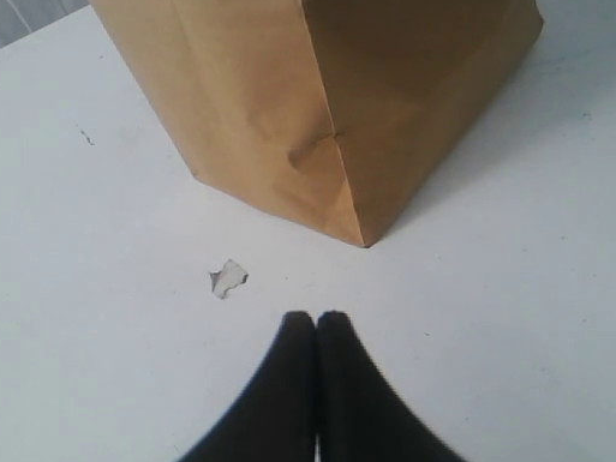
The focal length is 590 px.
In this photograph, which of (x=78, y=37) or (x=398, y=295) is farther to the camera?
(x=78, y=37)

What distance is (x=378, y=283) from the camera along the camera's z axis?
0.970ft

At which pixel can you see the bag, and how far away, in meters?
[321,69], 0.225 meters

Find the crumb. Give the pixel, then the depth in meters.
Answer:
[228,280], 0.323 meters

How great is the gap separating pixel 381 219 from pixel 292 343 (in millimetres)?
210

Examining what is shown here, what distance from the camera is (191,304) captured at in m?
0.318

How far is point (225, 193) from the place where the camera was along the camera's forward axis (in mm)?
373

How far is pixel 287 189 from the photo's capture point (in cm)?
30.5

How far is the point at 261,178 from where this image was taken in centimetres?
31.4

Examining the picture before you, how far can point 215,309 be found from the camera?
311 millimetres

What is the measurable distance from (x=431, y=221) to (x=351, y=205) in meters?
0.054

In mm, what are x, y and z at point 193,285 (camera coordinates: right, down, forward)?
(-63, 30, 327)

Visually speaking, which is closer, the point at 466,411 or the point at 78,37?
the point at 466,411

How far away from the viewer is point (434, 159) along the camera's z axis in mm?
327

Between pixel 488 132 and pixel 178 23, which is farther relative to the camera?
pixel 488 132

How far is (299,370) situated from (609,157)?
279 mm

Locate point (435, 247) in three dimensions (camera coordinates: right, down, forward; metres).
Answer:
(0.065, 0.008, 0.302)

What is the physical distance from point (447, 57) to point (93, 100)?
13.17 inches

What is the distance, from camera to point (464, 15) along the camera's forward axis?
0.273 m
